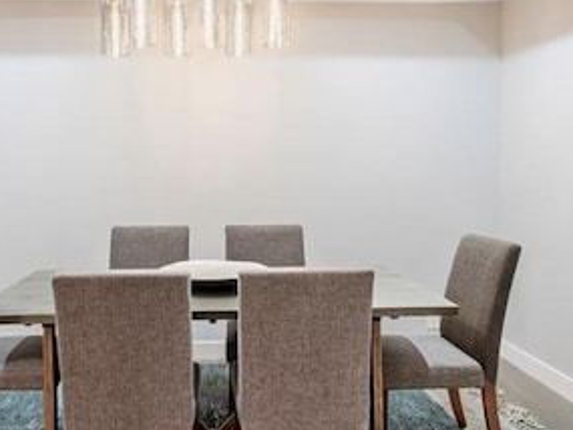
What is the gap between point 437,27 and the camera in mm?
4399

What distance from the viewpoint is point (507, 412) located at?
3.48 meters

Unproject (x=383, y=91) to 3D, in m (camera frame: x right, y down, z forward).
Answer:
(0.63, -0.83, 4.37)

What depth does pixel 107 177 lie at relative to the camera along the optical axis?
164 inches

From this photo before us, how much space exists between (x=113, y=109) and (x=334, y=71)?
148 cm

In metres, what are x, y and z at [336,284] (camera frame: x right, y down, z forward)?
(0.15, 0.22, 2.13)

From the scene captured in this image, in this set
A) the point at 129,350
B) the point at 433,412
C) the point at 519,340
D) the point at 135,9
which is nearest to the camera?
the point at 129,350

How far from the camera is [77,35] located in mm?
4062

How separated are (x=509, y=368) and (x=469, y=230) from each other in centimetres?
90

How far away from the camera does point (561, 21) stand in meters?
3.76

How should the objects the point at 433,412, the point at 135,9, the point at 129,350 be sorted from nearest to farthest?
the point at 129,350 → the point at 135,9 → the point at 433,412

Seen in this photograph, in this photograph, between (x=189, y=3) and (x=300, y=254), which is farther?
(x=300, y=254)

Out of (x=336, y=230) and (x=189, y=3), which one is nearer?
(x=189, y=3)

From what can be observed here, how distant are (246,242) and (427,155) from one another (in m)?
1.54

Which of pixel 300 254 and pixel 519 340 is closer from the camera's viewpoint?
pixel 300 254

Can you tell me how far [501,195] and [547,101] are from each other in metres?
0.79

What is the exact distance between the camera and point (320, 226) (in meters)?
4.40

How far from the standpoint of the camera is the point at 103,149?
4154 millimetres

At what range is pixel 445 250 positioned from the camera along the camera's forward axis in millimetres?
4502

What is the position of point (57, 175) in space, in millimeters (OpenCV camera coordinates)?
(-1508, -259, 4125)

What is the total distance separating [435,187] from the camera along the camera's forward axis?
14.7 feet

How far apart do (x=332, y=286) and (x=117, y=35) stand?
1.54 meters

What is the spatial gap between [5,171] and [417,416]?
2870mm
